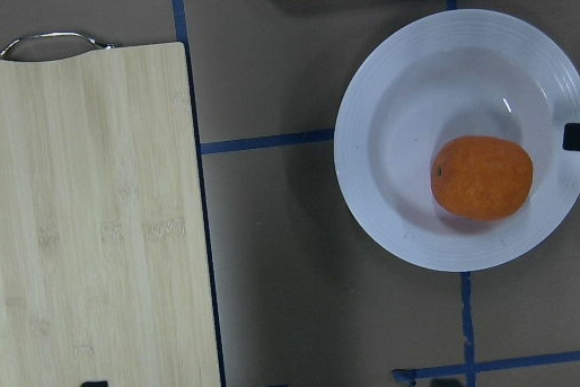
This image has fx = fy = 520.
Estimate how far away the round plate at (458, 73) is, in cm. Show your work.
Actual size ≈ 22.1 cm
Edges: (458, 10), (458, 270)
Apparent size = 270 − 10 = 260 px
Distance from the camera = focal length × actual size / apparent size = 520 × 22.1 / 260 = 44.2 cm
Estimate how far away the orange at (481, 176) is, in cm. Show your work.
Actual size ≈ 6.8 cm
Edges: (476, 219), (486, 136)
Apparent size = √((486 − 476)² + (219 − 136)²) = 84 px
Distance from the camera = focal length × actual size / apparent size = 520 × 6.8 / 84 = 42.1 cm
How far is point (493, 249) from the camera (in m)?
0.461
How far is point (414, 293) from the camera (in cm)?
49.7
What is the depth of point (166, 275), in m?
0.484
